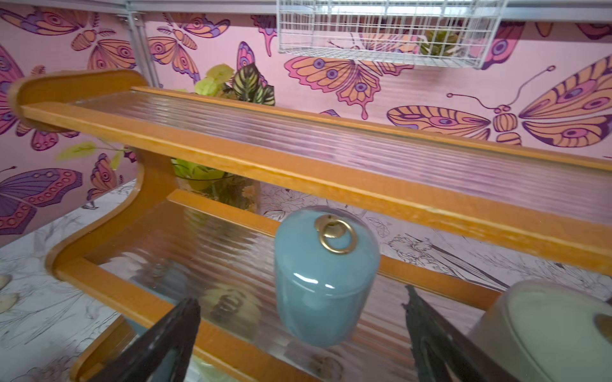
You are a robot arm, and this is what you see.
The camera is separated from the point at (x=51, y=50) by 47.0 cm.
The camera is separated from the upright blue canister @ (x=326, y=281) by 13.4 cm.
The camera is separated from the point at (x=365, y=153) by 13.7 cm.
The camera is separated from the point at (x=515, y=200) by 10.4 cm.
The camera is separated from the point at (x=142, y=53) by 62.0 cm.
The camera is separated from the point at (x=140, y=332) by 28.0 cm.
